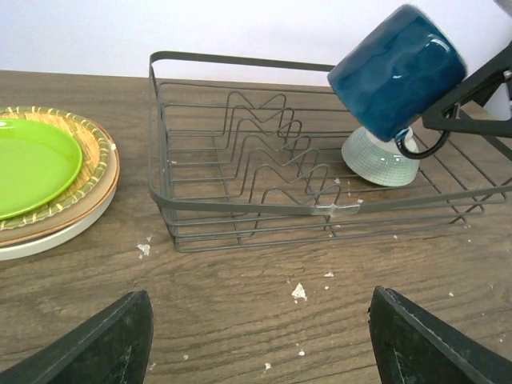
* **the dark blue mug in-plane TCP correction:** Right 11 centimeters, up 6 centimeters
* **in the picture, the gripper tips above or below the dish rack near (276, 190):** Below
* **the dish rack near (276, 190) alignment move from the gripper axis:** Right 2 centimeters, down 10 centimeters
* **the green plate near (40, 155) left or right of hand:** Left
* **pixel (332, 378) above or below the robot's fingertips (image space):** Below
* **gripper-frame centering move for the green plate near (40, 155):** Left 23 centimeters, down 3 centimeters
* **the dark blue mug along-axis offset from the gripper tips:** 19 centimeters
